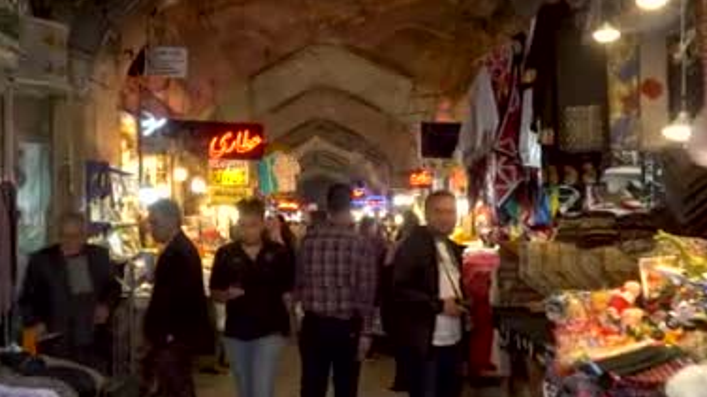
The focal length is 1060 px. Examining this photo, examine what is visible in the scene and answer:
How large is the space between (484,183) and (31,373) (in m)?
7.20

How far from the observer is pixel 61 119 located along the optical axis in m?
9.31

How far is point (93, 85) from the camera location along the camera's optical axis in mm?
10060

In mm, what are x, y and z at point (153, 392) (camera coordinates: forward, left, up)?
(9520, 1796, -1738)

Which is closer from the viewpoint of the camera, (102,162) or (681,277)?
(681,277)

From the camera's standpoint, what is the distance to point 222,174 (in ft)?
63.0

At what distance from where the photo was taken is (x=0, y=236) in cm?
680

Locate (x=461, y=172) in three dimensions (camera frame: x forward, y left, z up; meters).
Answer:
(14.86, -1.52, 0.37)

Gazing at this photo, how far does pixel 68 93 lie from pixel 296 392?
3.37m

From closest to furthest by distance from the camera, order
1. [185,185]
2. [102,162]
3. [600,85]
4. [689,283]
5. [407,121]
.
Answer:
[689,283] < [600,85] < [102,162] < [185,185] < [407,121]

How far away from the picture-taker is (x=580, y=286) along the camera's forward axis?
23.5ft

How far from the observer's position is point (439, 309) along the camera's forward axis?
19.4 ft

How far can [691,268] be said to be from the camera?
517 centimetres

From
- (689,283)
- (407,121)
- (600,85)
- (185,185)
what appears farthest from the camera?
(407,121)

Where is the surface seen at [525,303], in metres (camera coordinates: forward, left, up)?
(8.15, -1.33, -0.81)

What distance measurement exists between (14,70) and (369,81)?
13445 mm

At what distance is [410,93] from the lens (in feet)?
66.3

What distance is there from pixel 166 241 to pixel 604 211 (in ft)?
9.50

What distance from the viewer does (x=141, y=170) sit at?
42.5 ft

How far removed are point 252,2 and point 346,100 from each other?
739 centimetres

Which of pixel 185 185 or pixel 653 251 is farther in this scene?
pixel 185 185

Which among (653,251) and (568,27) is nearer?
(653,251)

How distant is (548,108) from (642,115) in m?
1.53
